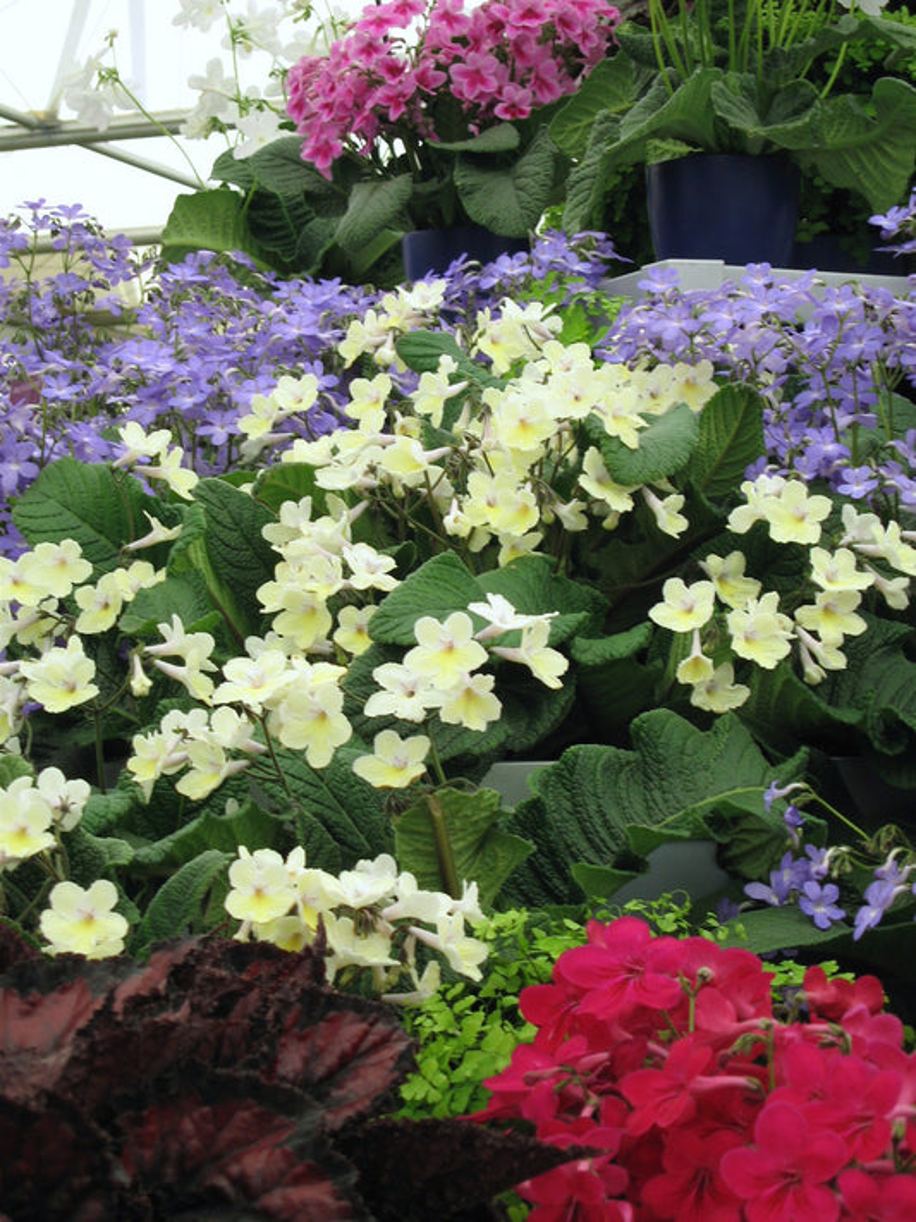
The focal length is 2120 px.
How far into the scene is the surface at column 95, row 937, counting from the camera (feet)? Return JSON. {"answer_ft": 3.4}
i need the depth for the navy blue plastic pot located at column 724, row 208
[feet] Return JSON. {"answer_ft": 5.9}
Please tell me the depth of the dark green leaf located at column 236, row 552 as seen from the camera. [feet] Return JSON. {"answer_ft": 4.8}
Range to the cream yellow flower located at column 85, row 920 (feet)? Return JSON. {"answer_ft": 3.4}
